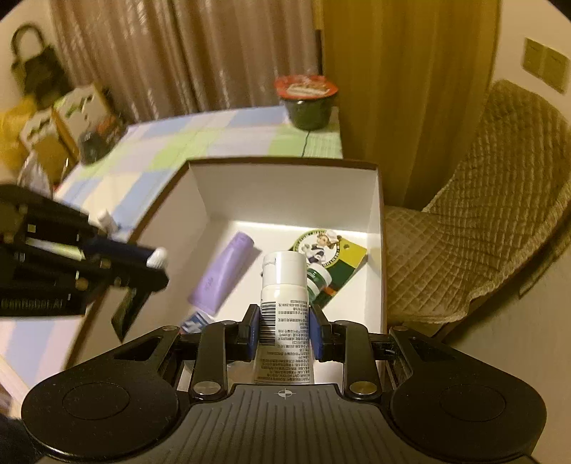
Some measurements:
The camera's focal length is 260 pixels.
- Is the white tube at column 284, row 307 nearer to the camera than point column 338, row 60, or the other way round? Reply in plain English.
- The white tube at column 284, row 307 is nearer.
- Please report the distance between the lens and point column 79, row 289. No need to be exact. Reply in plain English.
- Its depth is about 10 cm.
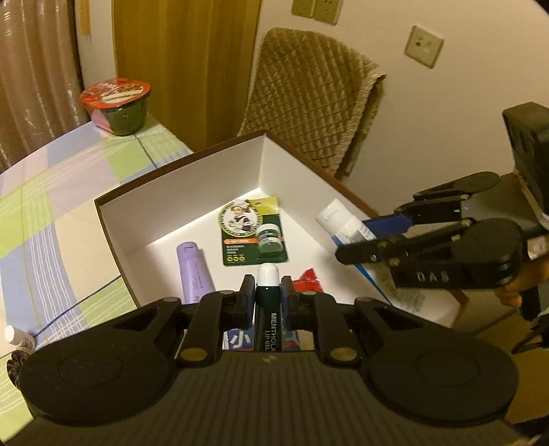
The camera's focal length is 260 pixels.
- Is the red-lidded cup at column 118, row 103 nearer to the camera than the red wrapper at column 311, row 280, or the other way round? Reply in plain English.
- The red wrapper is nearer.
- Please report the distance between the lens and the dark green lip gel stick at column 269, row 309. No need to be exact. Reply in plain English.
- Its depth is about 14 cm.
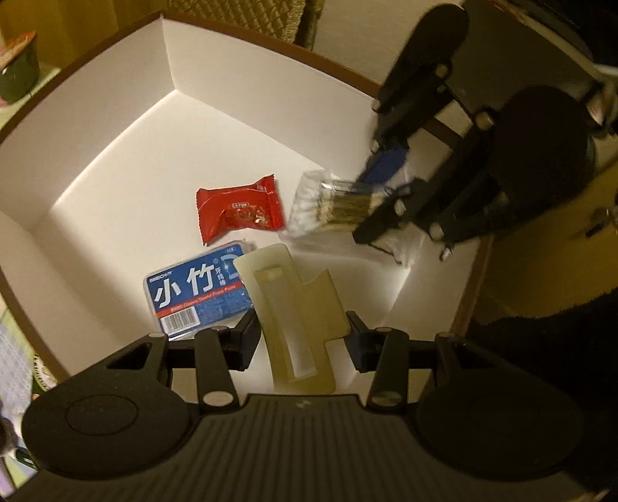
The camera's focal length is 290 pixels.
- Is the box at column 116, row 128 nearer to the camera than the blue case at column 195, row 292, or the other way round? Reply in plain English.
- The blue case is nearer.
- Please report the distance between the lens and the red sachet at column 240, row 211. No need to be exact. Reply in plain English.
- Its depth is about 22 cm.
